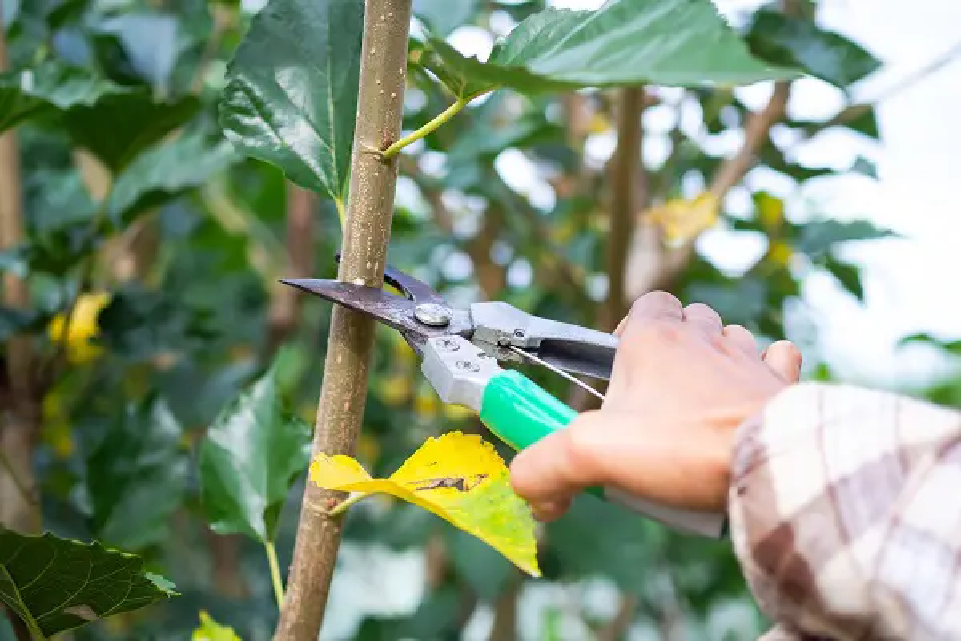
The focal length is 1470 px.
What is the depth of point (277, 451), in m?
0.70
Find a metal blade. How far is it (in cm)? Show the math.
Location: (381, 308)
Endpoints: (282, 279), (468, 332)
Size in pixels = sqrt((468 - 282)**2 + (332 - 279)**2) = 193 px
Actual size ~ 7.7 cm
Depth = focal length * actual size / size in pixels = 1470 * 7.7 / 193 = 58.6 cm
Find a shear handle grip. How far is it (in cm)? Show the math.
Location: (551, 415)
Endpoints: (484, 390), (721, 537)
Size in pixels = sqrt((721 - 484)**2 + (537 - 390)**2) = 279 px
Actual size ~ 10.5 cm
Depth = focal length * actual size / size in pixels = 1470 * 10.5 / 279 = 55.3 cm
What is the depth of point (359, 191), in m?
0.58
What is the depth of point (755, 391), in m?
0.50
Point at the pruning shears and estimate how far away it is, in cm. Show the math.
Location: (494, 385)
Endpoints: (285, 279), (724, 516)
Size in pixels = sqrt((724 - 285)**2 + (516 - 279)**2) = 499 px
Actual size ~ 20.3 cm
Depth = focal length * actual size / size in pixels = 1470 * 20.3 / 499 = 59.8 cm
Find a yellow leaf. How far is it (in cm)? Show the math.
Location: (450, 491)
Endpoints: (322, 454), (532, 520)
Size in pixels = sqrt((532 - 322)**2 + (520 - 454)**2) = 220 px
Actual size ~ 8.3 cm
Depth = focal length * actual size / size in pixels = 1470 * 8.3 / 220 = 55.5 cm
